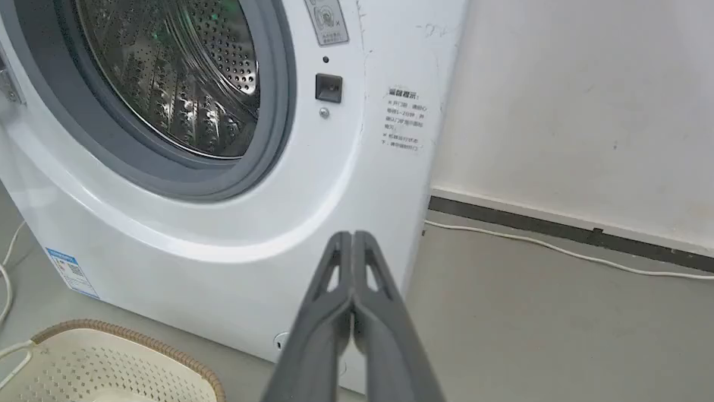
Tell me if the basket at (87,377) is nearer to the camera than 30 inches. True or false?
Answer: true
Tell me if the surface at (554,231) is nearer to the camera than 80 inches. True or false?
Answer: true
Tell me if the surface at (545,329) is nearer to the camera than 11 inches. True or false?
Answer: false
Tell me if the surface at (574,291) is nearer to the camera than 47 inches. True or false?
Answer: true
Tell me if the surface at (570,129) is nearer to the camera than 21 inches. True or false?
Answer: false
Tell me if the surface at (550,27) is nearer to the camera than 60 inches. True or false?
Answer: true
